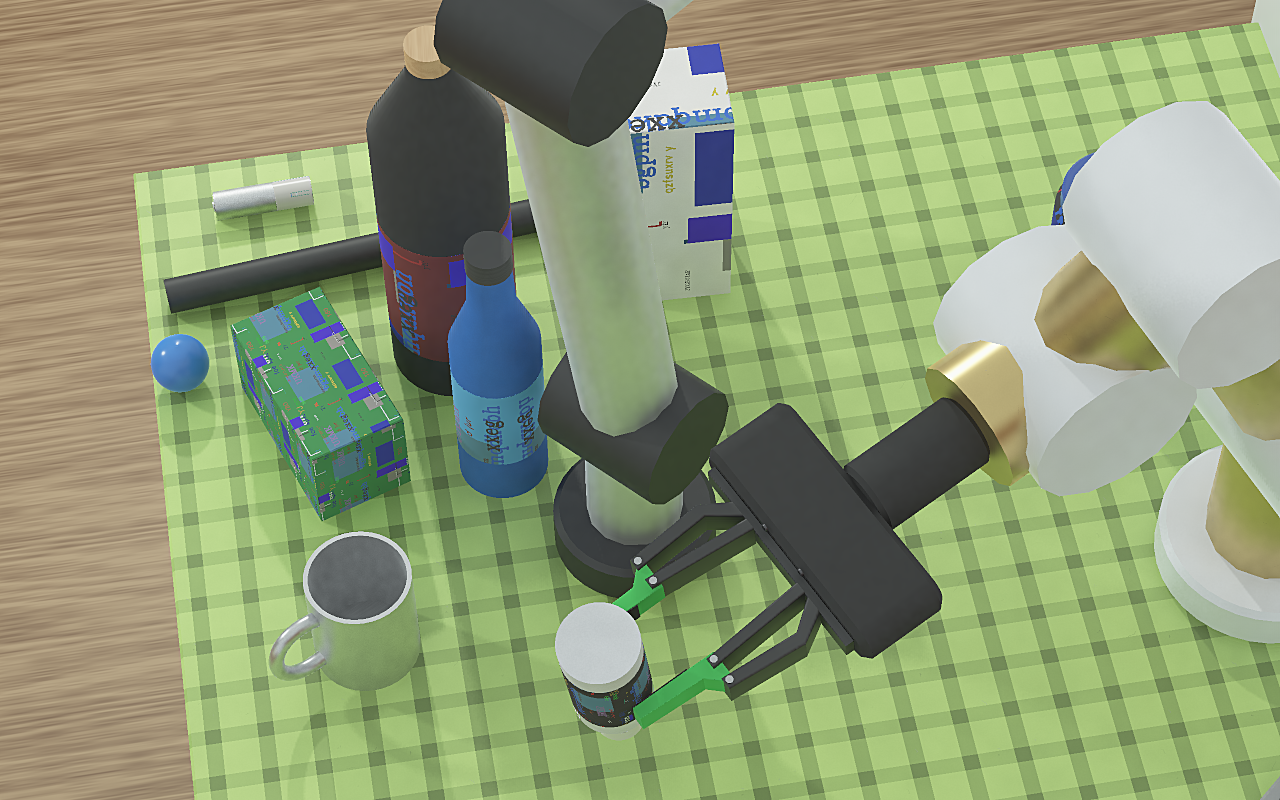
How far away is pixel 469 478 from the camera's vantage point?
2.089 meters

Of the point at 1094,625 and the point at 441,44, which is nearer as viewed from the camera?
the point at 441,44

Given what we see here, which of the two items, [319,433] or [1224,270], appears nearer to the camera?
[1224,270]

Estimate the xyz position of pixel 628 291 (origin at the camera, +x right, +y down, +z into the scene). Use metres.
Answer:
(-0.007, -0.062, 1.776)

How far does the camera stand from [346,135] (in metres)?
3.266

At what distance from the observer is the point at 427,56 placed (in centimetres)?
190.5

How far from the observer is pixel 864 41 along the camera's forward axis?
10.946 feet

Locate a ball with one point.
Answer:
[180, 363]

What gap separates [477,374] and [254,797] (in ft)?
0.987

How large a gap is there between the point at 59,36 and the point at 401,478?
1.414 metres

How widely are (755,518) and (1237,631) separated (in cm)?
40.0

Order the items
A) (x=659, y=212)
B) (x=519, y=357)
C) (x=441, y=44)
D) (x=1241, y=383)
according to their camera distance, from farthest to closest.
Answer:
(x=659, y=212)
(x=519, y=357)
(x=1241, y=383)
(x=441, y=44)

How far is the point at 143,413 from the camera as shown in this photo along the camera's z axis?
10.045 feet

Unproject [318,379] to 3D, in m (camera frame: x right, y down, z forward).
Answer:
(-0.212, -0.014, 2.059)

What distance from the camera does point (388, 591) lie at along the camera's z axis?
6.642 feet

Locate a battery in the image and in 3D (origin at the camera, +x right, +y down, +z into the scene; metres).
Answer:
(263, 198), at (-0.268, -0.143, 2.219)

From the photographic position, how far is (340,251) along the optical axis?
2182 mm

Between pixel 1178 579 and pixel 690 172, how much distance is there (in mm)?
417

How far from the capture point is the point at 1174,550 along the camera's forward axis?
202.1 centimetres
